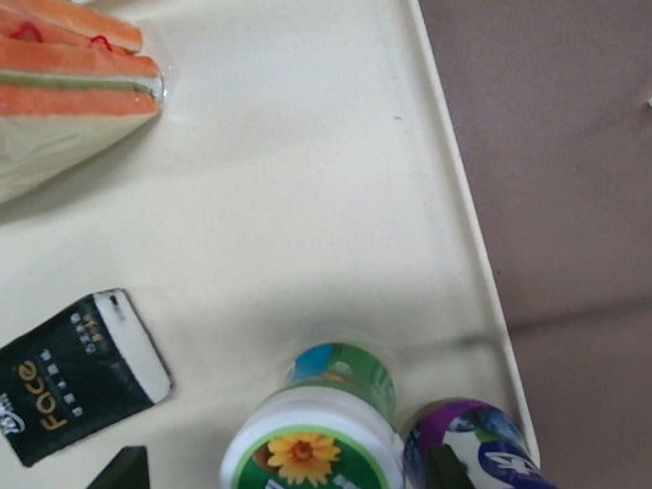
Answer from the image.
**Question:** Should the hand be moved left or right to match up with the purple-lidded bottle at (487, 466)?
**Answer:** right

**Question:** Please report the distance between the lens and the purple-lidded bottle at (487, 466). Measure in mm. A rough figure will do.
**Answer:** around 149 millimetres

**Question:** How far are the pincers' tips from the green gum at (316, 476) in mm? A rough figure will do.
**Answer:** around 21 millimetres

